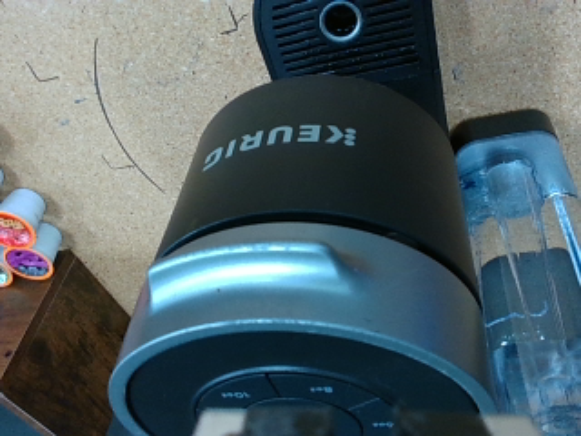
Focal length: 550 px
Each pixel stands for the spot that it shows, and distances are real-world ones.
Query: From the spot at pixel [300, 197], how far is the spot at pixel [265, 35]?
Result: Around 25.0 cm, point to point.
Query: From the camera's point of view, which is nearer: the spot at pixel [265, 35] or the spot at pixel [391, 113]?
Result: I'd say the spot at pixel [391, 113].
Query: From where this photo was taken, how far away is the spot at pixel [129, 66]?
Result: 44.8 cm or so.
Query: I'd like to know the distance between the spot at pixel [129, 66] and the spot at pixel [360, 31].
Result: I'd say 19.1 cm.
Query: How far into the scene is the spot at pixel [300, 197], counting from the camera?
Result: Estimated at 16.6 cm.
